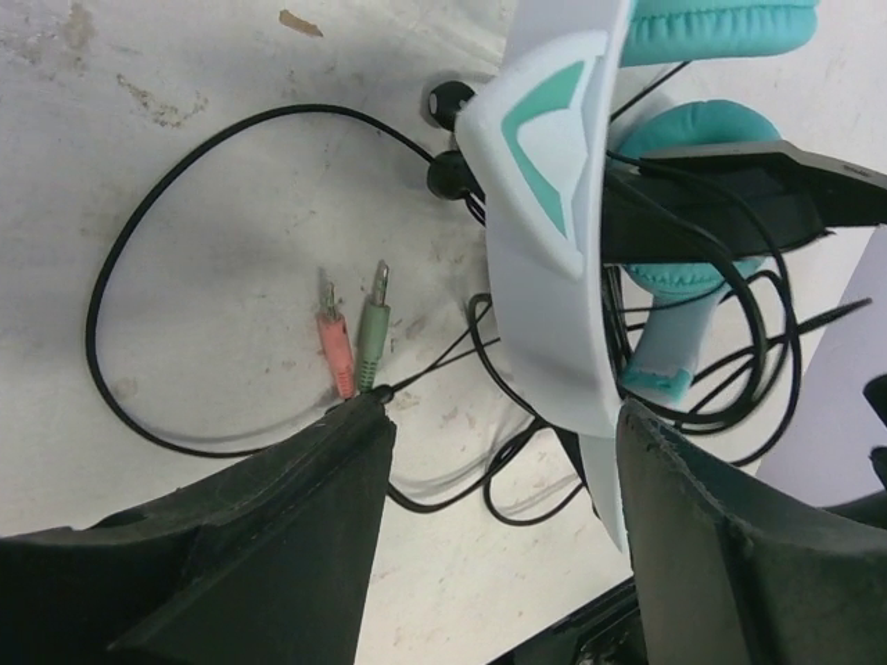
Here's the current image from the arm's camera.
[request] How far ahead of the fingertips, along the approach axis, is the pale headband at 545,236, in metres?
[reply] 0.016 m.
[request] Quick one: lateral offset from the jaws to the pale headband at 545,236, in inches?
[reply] 0.4 in to the right.
